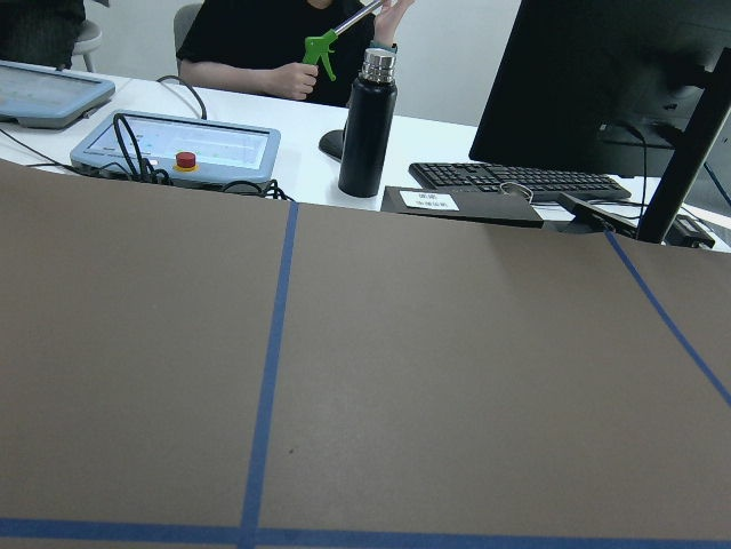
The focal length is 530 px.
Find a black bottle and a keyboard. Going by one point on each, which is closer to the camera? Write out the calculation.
Black bottle: pixel (374, 86), depth: about 78.8 cm
Keyboard: pixel (455, 177), depth: about 96.1 cm
Compare the depths: 78.8 < 96.1
Answer: black bottle
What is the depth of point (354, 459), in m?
0.349
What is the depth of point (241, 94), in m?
1.206
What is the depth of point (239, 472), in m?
0.328
